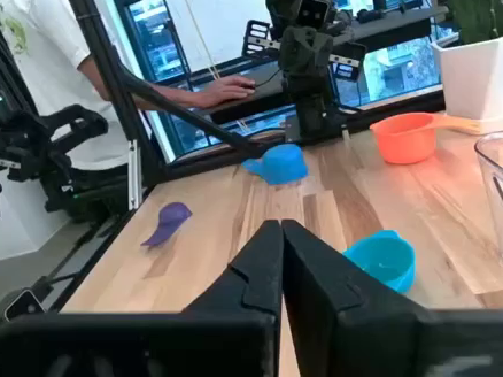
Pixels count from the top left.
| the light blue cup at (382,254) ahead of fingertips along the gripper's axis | 20 cm |
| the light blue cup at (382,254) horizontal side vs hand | right |
